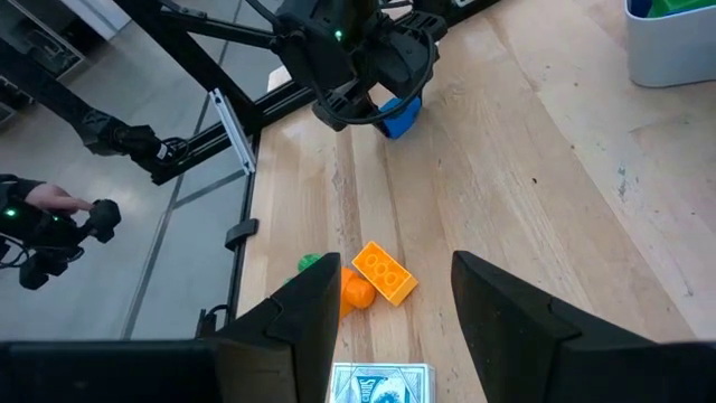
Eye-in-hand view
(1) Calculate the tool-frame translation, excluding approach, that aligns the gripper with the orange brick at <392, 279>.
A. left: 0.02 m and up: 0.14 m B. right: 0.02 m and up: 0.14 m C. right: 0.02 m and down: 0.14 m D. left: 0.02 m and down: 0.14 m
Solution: C
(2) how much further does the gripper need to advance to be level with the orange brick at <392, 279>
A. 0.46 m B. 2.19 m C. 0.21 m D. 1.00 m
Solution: C
